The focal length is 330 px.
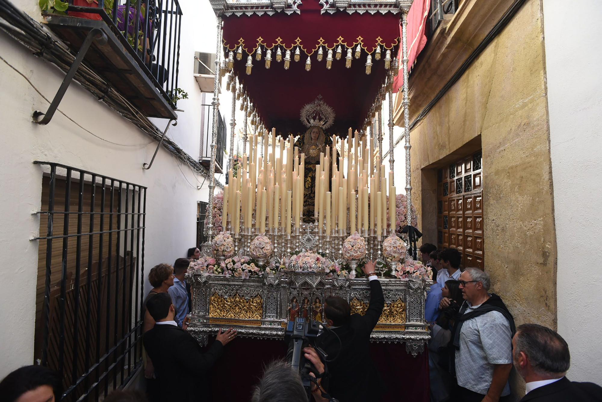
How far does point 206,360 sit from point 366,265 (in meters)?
1.47

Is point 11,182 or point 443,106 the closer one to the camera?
point 11,182

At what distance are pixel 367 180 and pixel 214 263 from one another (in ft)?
5.57

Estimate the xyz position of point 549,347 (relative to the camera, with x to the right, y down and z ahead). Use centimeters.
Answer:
(119, 70, 156)

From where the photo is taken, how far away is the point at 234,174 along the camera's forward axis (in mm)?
8625

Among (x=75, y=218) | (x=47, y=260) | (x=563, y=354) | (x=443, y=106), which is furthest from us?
(x=443, y=106)

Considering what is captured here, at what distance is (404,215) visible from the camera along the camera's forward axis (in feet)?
10.8

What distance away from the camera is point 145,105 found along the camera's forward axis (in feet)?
11.1

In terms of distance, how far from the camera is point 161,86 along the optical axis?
138 inches

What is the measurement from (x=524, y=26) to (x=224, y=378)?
384 cm

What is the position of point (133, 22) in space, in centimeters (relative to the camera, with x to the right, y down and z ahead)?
(-159, -170, 310)

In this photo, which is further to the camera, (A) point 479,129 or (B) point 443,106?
(B) point 443,106

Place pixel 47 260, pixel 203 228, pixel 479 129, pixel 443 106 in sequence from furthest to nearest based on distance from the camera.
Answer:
pixel 203 228, pixel 443 106, pixel 479 129, pixel 47 260

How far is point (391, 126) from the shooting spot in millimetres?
4074

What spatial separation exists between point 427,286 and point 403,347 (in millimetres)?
560

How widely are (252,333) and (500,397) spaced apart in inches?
77.9

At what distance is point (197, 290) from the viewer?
9.57 ft

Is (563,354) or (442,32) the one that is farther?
(442,32)

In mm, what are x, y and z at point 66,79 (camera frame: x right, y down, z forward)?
(-1398, -721, 1939)

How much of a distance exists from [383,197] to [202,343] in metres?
2.12

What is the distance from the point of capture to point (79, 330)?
277cm

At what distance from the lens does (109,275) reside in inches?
110

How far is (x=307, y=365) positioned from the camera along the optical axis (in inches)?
66.2
